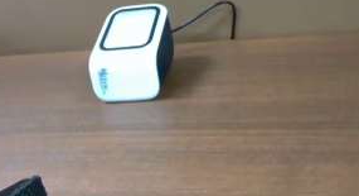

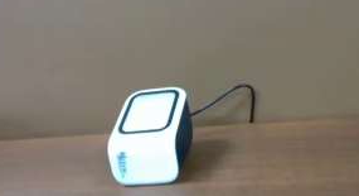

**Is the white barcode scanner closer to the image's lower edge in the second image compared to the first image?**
Yes.

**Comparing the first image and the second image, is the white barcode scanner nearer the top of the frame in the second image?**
No.

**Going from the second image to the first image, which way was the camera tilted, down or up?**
Down.

